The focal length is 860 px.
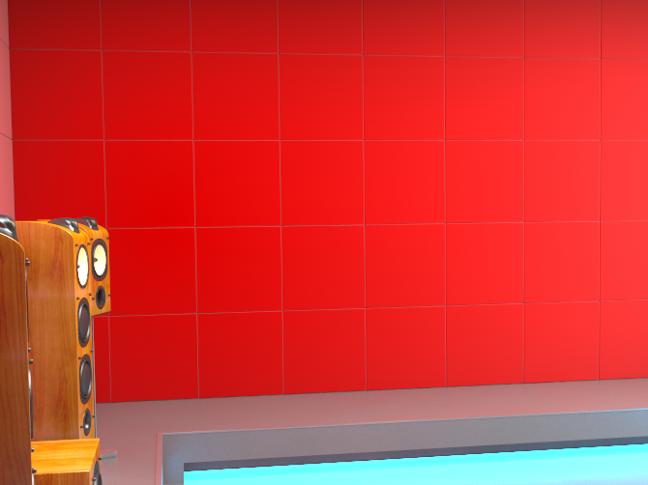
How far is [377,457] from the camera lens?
4544 millimetres

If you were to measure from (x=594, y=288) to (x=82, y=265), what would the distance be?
3418 mm

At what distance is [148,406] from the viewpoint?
4.77 metres

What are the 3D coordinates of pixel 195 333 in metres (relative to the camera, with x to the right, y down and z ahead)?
(-0.74, 0.53, 4.95)

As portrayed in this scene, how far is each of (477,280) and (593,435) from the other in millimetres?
1167

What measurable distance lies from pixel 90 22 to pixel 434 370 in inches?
112

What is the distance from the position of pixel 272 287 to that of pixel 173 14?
65.1 inches

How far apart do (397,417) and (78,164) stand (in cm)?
225

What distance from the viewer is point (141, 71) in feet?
15.9

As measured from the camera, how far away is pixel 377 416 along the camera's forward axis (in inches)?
176

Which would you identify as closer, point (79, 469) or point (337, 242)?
point (79, 469)

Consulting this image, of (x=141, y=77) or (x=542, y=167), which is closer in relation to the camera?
(x=141, y=77)

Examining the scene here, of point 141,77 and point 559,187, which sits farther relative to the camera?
point 559,187

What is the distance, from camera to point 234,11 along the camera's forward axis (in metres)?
4.95

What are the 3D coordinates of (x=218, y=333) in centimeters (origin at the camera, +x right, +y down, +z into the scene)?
(-62, 53, 497)

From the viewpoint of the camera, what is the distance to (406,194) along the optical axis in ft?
16.9

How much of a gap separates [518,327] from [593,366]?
56 centimetres

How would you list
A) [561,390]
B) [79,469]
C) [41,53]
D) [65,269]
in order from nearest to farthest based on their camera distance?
[79,469] < [65,269] < [41,53] < [561,390]

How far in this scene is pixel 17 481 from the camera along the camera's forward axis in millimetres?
1622

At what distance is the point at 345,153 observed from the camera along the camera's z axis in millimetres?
5084

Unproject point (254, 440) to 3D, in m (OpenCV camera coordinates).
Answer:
(-0.34, 0.98, 4.22)

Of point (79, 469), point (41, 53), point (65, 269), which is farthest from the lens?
point (41, 53)

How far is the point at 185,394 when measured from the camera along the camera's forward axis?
4.95 metres
